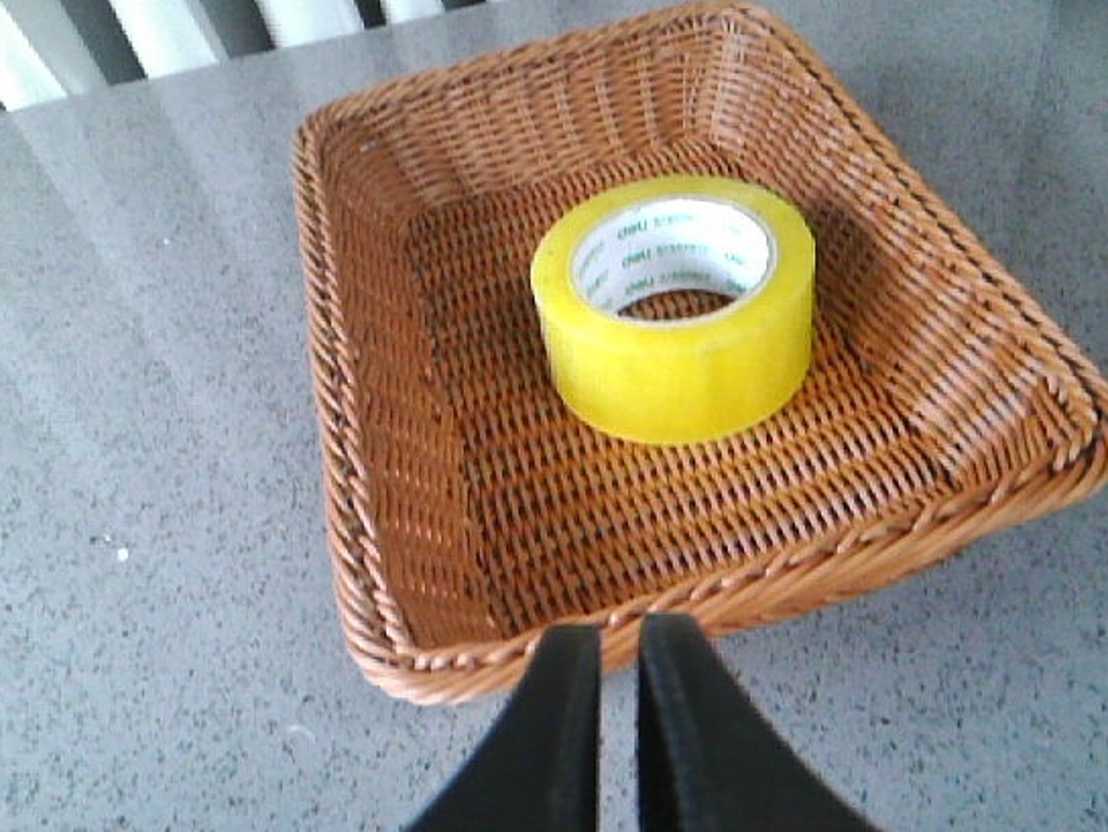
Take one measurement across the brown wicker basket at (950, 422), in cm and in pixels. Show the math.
Physical size ≈ 23.5 cm
Edges: (321, 422), (980, 247)
Size in the image = √((980 − 321)² + (422 − 247)²) = 682 px
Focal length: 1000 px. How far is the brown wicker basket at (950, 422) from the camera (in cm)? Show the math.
Distance from the camera = focal length × physical size / size in the image = 1000 × 23.5 / 682 = 34.5 cm
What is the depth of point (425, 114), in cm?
48.4
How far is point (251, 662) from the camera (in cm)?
35.4
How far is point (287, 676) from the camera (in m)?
0.348
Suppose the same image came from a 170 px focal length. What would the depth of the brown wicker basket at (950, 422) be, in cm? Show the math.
Distance from the camera = focal length × physical size / size in the image = 170 × 23.5 / 682 = 5.9 cm
